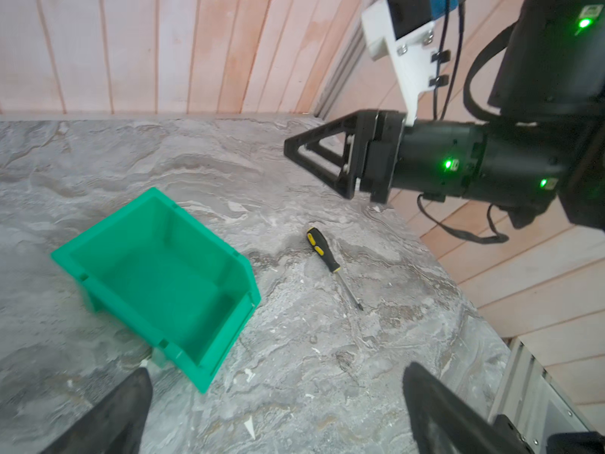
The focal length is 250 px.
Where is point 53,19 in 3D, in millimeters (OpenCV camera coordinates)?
(-333, -259, 313)

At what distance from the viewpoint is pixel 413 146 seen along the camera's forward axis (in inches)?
8.59

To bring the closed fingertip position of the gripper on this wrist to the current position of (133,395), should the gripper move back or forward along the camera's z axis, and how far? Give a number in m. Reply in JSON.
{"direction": "back", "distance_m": 0.018}

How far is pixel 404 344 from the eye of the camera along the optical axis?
44.4 centimetres

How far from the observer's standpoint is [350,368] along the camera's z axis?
1.217 feet

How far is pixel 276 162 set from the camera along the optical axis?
552 mm

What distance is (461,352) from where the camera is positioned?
504mm

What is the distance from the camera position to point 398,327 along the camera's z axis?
45.9 cm

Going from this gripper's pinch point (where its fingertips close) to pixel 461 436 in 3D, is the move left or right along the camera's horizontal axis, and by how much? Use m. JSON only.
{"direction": "right", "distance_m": 0.051}

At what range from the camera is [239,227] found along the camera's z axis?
1.349 ft

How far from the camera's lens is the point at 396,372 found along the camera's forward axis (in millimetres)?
405

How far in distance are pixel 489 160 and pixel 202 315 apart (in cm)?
32.2

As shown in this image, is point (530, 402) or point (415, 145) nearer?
point (415, 145)

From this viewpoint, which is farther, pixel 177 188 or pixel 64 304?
pixel 177 188

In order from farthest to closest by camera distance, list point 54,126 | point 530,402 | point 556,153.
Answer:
point 530,402 > point 54,126 > point 556,153

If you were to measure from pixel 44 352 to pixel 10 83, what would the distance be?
0.362 m

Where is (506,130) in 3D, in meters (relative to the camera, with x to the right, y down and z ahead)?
(0.149, -0.067, 0.205)

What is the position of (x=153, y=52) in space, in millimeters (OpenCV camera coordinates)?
(-256, -277, 415)

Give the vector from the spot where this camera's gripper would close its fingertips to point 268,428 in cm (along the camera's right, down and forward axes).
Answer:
(-3.0, 16.0, 18.7)

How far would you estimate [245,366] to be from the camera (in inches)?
11.94

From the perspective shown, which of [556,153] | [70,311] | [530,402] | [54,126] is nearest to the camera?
[556,153]

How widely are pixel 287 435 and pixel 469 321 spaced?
1.526ft

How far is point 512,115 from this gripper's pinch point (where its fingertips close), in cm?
21.9

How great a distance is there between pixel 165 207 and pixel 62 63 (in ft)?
0.954

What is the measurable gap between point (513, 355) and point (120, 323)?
2.396ft

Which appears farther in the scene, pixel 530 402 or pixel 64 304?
pixel 530 402

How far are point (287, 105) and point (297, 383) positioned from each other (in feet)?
2.080
